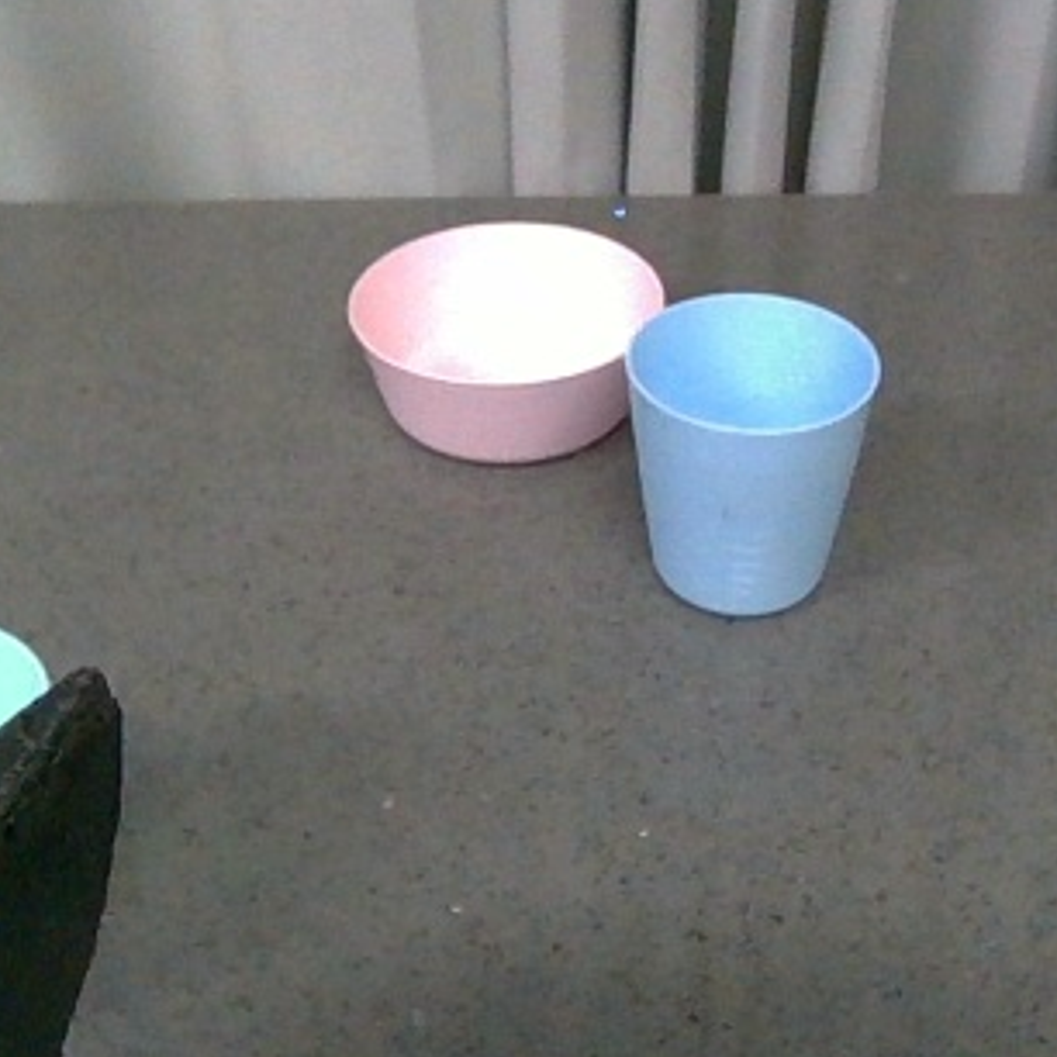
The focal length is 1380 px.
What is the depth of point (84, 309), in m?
0.617
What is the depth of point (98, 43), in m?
0.689
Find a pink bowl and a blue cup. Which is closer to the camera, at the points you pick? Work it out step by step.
Pink bowl: at (495, 326), depth ≈ 58.1 cm
Blue cup: at (751, 385), depth ≈ 46.0 cm
Comparison: 46.0 < 58.1
Closer: blue cup
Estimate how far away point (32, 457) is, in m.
0.522
